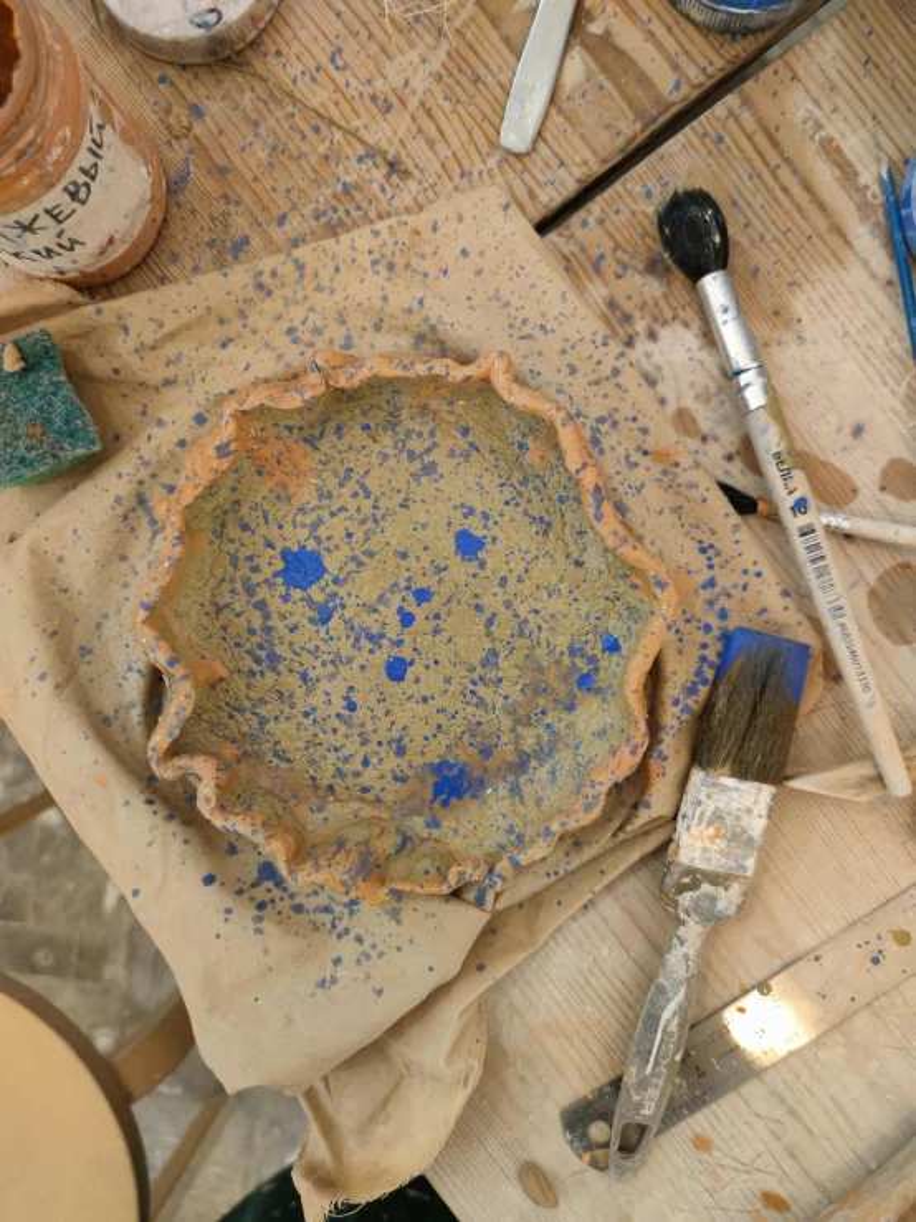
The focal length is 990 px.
How far would I have to move to get from the metal ferrule of brush near 715,844 to the ceramic clay dish near 402,625 in a straight line? Measure in cm. A rough figure will do. Just the number. -> 14
More than 50 cm between the camera and the metal ferrule of brush near 715,844? (Y/N) -> N
What is the depth value of the ceramic clay dish near 402,625? Measure in cm. A rough figure will do. Just the number. -> 39
What's the camera depth reading for the paintbrush wooden handle near 824,582? Measure in cm. A rough figure will do. Just the number. -> 35
